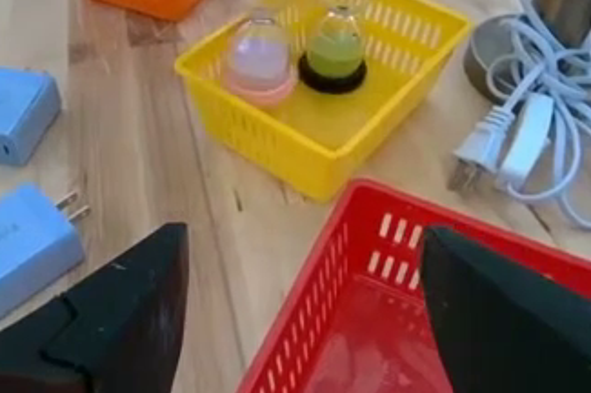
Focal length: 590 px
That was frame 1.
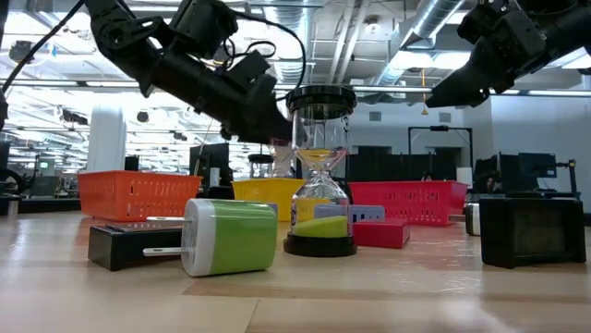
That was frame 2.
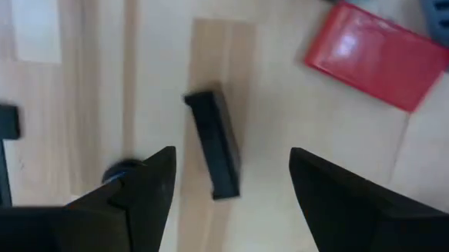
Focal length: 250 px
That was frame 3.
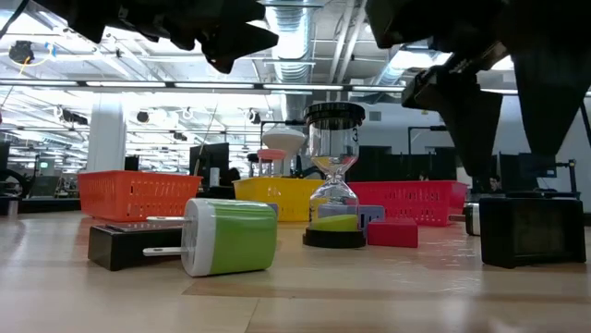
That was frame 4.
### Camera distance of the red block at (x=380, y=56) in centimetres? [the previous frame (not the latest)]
12.2

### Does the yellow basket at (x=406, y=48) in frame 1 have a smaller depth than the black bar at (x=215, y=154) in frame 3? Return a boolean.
False

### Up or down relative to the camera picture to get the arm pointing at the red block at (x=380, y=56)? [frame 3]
up

